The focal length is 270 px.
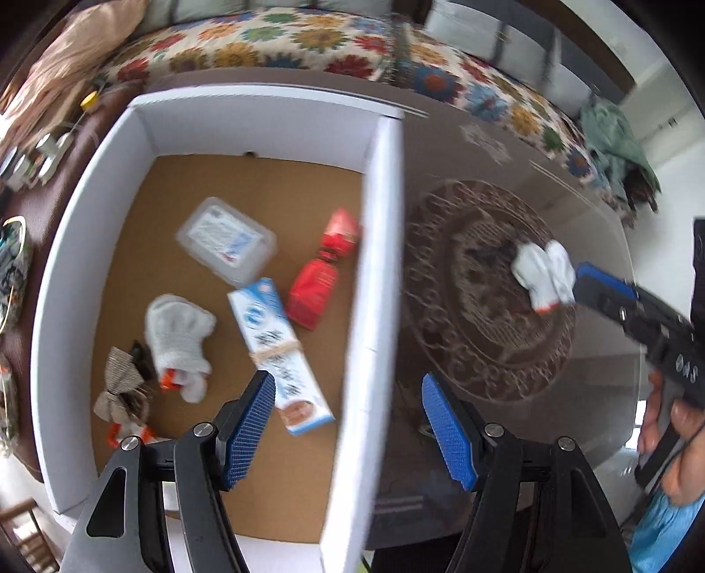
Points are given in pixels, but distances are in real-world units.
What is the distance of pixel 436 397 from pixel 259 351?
173mm

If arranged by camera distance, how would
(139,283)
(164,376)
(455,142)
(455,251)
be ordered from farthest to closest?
(455,142), (455,251), (139,283), (164,376)

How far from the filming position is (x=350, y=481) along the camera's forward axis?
163 mm

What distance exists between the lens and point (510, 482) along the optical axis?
1.97 inches

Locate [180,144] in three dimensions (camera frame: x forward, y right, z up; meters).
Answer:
(0.256, -0.213, 0.209)

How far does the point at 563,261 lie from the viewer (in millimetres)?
299

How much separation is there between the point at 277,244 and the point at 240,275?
0.059 m

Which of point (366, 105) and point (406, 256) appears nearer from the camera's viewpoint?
point (366, 105)

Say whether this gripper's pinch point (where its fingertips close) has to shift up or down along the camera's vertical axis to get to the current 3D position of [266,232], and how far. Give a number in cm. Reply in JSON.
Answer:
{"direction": "up", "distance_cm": 10.5}

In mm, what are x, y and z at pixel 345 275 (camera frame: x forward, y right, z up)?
(285, 0, 32)

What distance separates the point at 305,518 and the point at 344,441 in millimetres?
119

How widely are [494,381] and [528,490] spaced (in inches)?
8.82

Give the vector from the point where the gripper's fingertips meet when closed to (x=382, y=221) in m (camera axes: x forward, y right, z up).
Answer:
(0.066, 0.028, 0.099)

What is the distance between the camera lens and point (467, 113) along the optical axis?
0.406m

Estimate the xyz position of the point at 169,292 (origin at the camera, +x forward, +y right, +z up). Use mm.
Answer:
(246, -187, 15)

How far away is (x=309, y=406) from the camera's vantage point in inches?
9.11

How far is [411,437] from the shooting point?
27.0 centimetres

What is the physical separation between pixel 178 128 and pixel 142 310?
8.73 inches

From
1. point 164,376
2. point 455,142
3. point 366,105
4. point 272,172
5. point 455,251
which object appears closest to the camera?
point 164,376

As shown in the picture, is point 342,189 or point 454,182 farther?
point 454,182

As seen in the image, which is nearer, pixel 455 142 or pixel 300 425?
pixel 300 425

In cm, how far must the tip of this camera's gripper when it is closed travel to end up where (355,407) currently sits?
7.0

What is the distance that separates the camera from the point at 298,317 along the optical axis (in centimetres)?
24.8

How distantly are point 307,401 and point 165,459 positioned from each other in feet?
0.578

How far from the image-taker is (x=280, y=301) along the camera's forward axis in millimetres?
267

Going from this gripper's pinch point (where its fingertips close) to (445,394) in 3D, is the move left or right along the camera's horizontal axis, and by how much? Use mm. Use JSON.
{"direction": "right", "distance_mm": 39}

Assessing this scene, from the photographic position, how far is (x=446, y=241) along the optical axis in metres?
0.324
